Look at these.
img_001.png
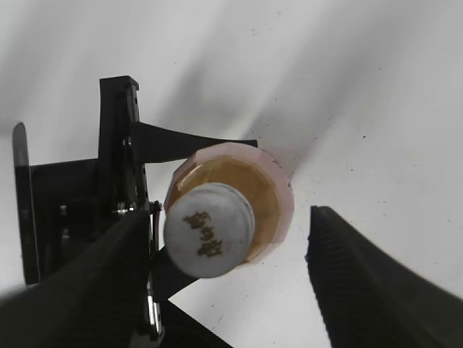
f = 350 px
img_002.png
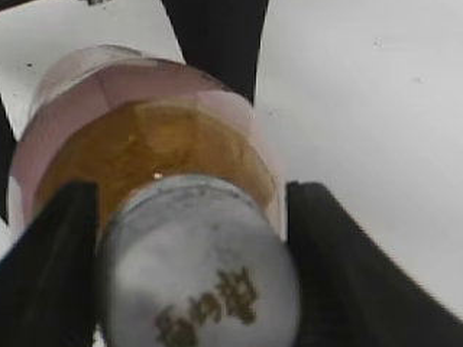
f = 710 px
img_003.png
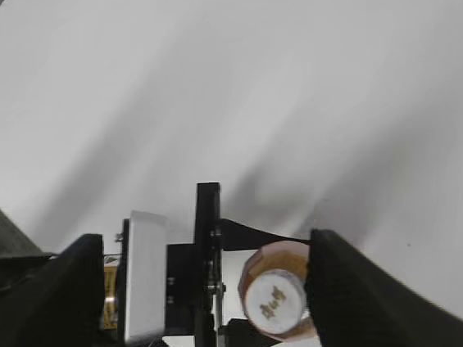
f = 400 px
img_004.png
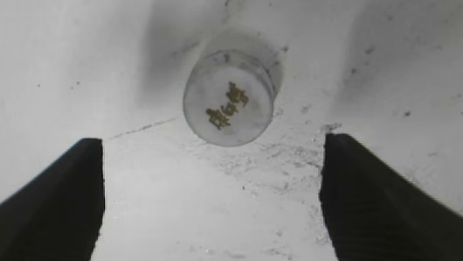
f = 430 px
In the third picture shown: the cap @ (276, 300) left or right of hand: right
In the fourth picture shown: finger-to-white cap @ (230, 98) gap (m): 0.026
